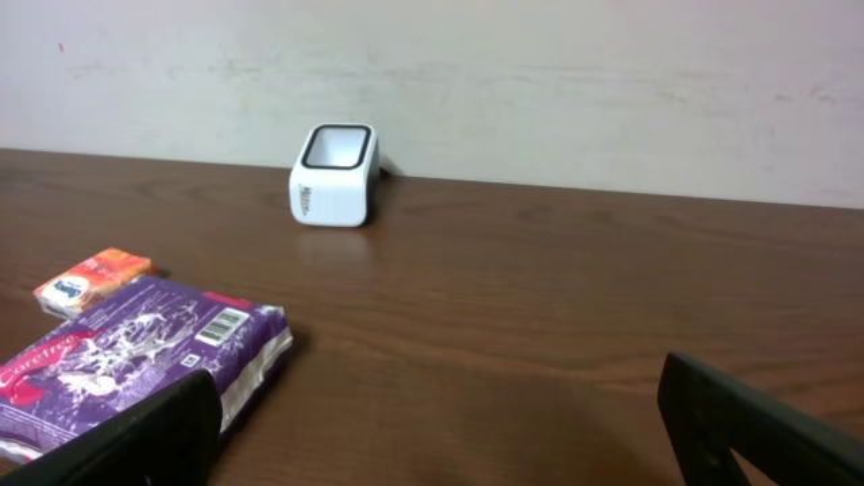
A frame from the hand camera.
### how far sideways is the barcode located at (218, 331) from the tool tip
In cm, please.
13.1 centimeters to the left

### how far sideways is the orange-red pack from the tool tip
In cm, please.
28.4 centimeters to the left

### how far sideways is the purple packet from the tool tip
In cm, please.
15.9 centimeters to the left

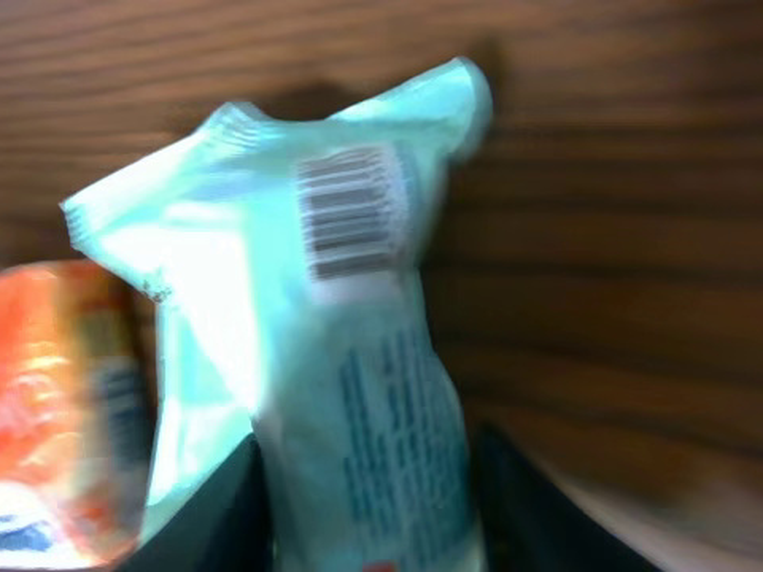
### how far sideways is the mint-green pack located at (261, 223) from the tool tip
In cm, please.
1.4 centimeters to the left

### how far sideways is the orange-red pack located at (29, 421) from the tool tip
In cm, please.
7.3 centimeters to the left

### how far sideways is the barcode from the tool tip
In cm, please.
0.1 centimeters to the left

